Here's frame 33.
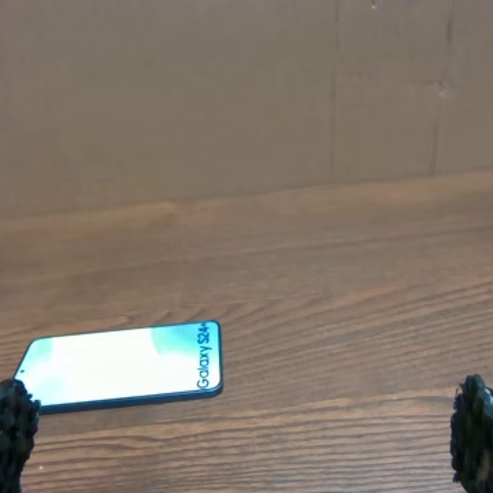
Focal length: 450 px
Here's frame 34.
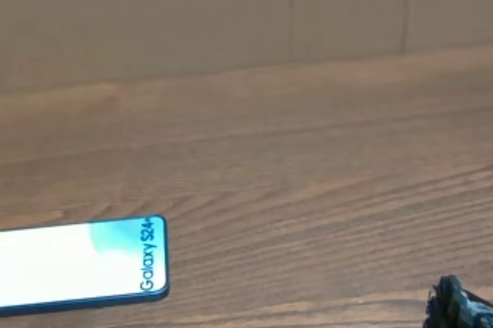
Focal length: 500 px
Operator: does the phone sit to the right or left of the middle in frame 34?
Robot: left
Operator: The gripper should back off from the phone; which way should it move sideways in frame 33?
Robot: right
